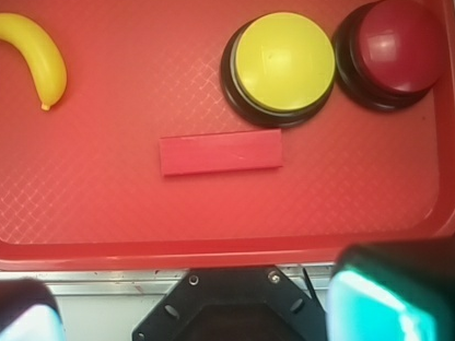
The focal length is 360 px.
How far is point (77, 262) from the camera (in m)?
0.28
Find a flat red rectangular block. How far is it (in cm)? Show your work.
Pixel: (220, 152)
Endpoints: (160, 157), (282, 148)
Apparent size = sqrt((282 - 160)^2 + (157 - 148)^2) = 122 px
Real size: about 9.7 cm
Distance from the camera = focal length * real size / apparent size = 360 * 9.7 / 122 = 28.6 cm
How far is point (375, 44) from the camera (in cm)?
27.0
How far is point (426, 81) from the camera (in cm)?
27.3
